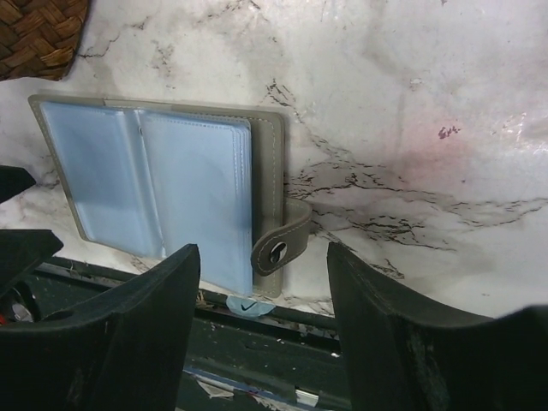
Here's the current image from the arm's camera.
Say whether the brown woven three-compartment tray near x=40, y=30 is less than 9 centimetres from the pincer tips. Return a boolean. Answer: false
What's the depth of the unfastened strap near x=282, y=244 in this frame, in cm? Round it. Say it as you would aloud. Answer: fourteen centimetres
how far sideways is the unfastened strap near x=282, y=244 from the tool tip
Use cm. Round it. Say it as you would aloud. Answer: one centimetre right
